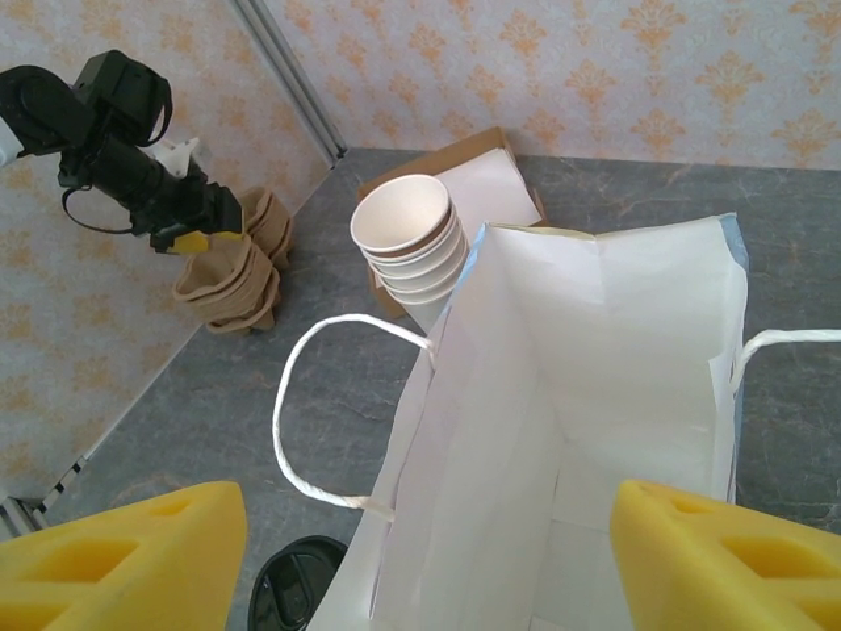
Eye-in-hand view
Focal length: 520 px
With the gripper as reference, the white handle at column 363, row 502 sits to the left.
Compared with the jaws, the bag at column 580, row 358 is off to the right.
The separation between the fingertips and the black lid at column 293, row 581 measures 31.2 cm.
In the pointing direction, the distance still to close between the jaws and the white handle at column 363, row 502 is 6.1 cm.
